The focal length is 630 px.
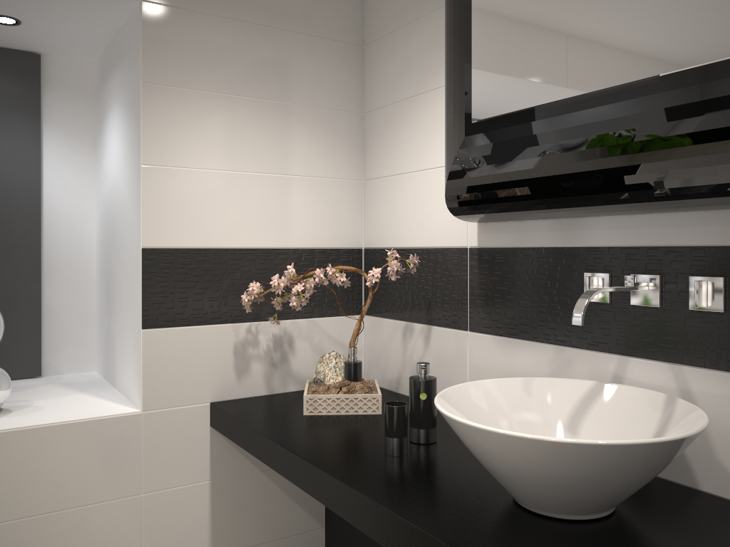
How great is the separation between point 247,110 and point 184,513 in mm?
1471

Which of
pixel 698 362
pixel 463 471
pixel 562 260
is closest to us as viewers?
pixel 698 362

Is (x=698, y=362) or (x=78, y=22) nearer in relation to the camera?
(x=698, y=362)

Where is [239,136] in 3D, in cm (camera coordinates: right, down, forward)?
(-46, -43, 233)

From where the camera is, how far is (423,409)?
1779 millimetres

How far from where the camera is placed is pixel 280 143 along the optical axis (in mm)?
2423

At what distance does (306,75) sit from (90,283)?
136 cm

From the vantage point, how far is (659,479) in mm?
1508

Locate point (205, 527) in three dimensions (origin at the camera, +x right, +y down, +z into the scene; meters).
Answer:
(-0.57, 0.99, 2.27)

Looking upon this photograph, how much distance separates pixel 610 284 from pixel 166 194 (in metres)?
1.46

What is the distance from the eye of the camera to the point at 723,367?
4.57ft

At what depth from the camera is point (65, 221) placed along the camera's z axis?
2790 millimetres

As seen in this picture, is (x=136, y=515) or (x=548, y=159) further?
(x=136, y=515)

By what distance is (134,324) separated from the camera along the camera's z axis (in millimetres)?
2232

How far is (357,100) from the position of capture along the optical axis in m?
2.61

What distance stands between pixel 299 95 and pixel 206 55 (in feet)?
1.27

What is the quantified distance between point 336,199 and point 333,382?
76 cm

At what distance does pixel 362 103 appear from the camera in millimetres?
2629

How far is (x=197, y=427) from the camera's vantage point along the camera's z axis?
88.6 inches

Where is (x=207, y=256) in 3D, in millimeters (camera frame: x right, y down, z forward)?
(-567, 14, 2268)

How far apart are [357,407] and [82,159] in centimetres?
171

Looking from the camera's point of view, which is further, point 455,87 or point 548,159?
point 455,87

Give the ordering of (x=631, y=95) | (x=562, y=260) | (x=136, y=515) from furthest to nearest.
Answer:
(x=136, y=515) > (x=562, y=260) > (x=631, y=95)
